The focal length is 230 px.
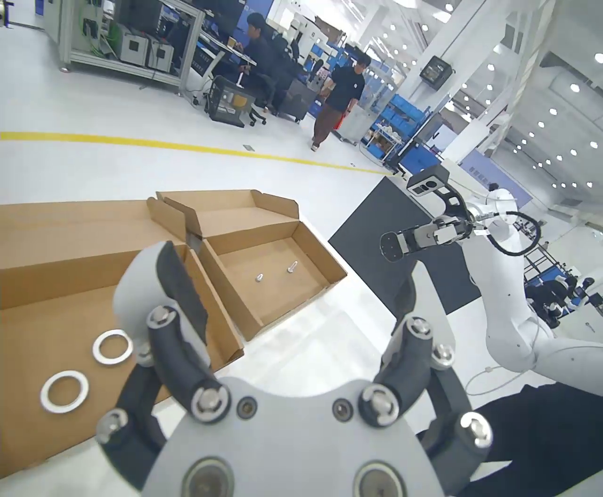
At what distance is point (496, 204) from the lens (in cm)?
40.7

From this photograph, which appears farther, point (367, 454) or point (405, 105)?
point (405, 105)

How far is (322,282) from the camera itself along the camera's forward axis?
643 mm

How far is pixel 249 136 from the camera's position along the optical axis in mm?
2979

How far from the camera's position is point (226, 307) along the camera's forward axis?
440 mm

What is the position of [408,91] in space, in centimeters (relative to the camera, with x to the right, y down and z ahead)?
(266.9, -373.3, 503.9)

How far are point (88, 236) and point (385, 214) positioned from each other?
1.218 m

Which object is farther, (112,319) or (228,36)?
(228,36)

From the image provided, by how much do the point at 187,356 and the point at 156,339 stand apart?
11 millimetres

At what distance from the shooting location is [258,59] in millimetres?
2851

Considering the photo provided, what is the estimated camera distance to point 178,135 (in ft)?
6.870

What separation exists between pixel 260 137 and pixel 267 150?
1.099 ft

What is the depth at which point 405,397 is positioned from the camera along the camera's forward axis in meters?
0.064

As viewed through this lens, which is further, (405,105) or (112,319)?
(405,105)

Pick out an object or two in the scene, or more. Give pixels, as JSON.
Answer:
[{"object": "rings", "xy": [112, 347]}]

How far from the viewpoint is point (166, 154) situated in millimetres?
1810

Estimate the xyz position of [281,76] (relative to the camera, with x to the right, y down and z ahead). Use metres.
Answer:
(-0.200, -2.690, 3.346)

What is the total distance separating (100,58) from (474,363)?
4821 mm
